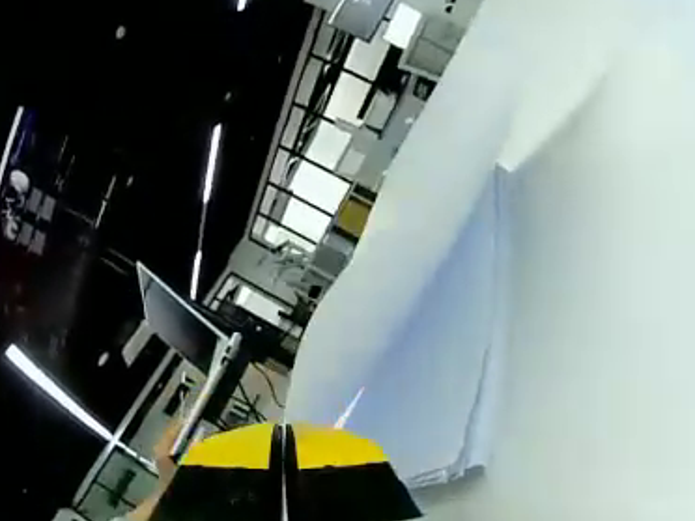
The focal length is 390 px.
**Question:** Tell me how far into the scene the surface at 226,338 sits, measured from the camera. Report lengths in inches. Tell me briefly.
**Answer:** It's 26.7 inches away.

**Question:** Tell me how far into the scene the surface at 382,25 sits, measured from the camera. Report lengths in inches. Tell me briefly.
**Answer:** It's roughly 108.4 inches from the lens.

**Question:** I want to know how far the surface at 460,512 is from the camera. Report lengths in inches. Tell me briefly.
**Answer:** 5.3 inches from the camera.

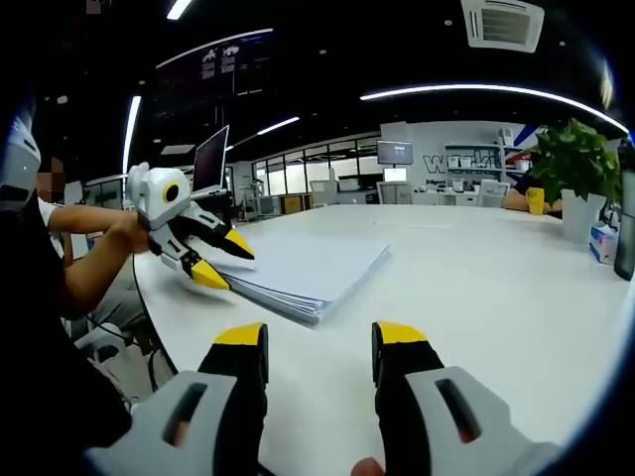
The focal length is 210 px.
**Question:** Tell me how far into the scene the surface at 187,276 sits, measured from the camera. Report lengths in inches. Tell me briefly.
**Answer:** It's 12.3 inches away.

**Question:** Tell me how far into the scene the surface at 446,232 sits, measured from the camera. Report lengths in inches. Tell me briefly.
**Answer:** It's roughly 17.7 inches from the lens.

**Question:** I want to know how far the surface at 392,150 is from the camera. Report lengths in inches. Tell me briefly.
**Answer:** 112.8 inches from the camera.

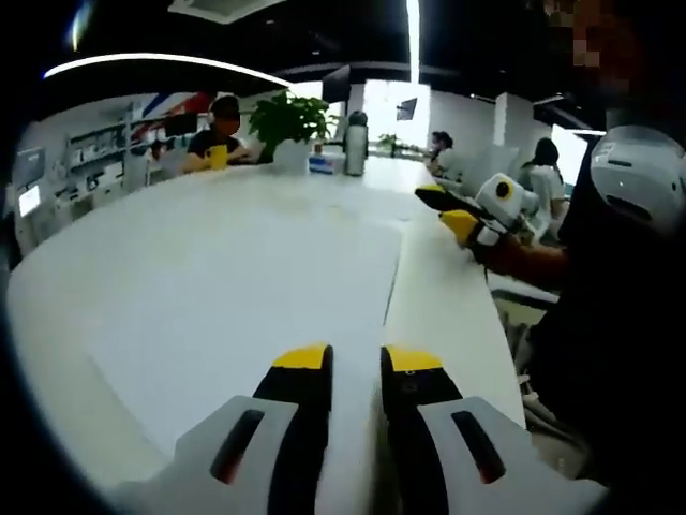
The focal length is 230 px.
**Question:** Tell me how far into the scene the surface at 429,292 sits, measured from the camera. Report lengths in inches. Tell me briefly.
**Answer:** It's 8.3 inches away.

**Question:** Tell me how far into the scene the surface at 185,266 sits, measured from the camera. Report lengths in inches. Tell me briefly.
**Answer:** It's roughly 8.1 inches from the lens.

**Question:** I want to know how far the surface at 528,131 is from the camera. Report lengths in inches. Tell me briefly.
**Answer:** 128.3 inches from the camera.

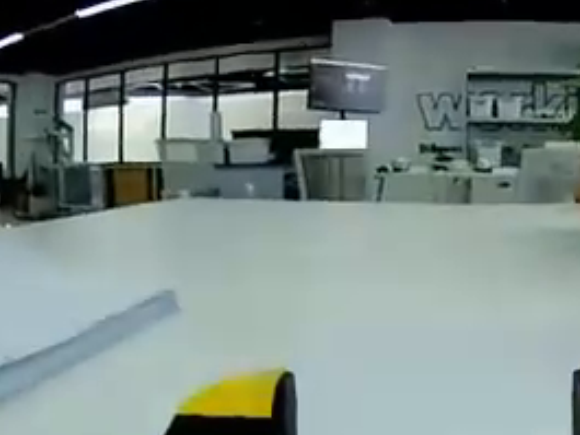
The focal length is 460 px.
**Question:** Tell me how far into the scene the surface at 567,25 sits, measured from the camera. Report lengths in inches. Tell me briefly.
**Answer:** It's 168.3 inches away.

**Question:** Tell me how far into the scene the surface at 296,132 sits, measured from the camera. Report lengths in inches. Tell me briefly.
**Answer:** It's roughly 210.0 inches from the lens.

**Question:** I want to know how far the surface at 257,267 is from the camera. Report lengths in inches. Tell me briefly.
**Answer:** 22.1 inches from the camera.

